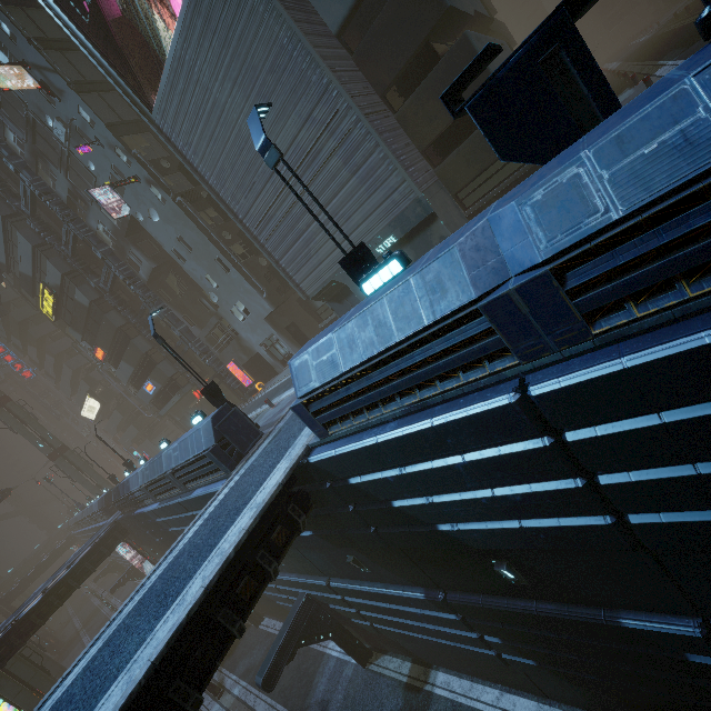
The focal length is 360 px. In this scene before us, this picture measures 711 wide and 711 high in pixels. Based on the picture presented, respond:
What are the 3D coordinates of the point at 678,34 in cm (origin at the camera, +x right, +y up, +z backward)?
(2071, 2057, -2281)

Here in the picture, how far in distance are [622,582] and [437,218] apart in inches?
533

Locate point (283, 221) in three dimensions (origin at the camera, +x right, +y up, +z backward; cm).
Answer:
(-378, 706, -1875)

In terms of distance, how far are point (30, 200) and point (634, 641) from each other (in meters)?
41.0

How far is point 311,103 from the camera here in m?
14.8

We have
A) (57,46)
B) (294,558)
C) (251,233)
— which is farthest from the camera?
(57,46)

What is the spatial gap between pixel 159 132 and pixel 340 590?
78.3 ft

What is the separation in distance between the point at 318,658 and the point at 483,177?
26.7 m

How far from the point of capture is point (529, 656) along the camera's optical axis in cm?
1004

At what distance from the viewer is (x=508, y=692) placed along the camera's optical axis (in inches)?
501

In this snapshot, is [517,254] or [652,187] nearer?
[652,187]

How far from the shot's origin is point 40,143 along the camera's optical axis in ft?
86.3

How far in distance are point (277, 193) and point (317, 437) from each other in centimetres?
1367

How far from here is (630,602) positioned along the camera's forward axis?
7.08m

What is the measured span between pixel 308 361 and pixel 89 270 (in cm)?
3180

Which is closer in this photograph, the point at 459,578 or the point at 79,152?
the point at 459,578

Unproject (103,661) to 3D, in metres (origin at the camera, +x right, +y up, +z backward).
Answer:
(-5.38, -6.54, -7.60)

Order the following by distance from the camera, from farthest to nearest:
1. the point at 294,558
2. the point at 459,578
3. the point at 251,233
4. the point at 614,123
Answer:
the point at 251,233 → the point at 294,558 → the point at 459,578 → the point at 614,123

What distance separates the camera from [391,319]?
636cm

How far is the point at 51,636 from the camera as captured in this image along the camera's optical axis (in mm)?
58688

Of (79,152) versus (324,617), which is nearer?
(324,617)

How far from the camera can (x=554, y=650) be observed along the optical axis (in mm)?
9312

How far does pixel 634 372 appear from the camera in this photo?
13.9 feet
